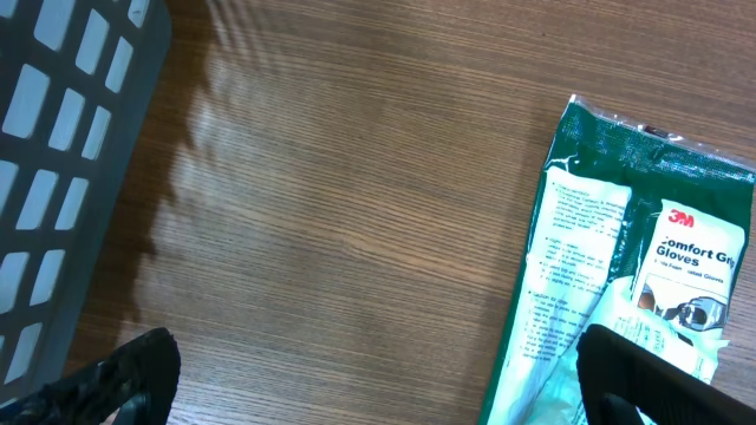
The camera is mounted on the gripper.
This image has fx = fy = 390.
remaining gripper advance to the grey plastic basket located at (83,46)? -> 10.9 centimetres
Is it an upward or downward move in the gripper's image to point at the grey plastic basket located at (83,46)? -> up
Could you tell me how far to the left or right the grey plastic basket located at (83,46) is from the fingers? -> 12.8 centimetres to the left
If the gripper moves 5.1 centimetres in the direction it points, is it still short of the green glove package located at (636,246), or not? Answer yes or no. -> yes
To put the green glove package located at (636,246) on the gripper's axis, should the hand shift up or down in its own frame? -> down
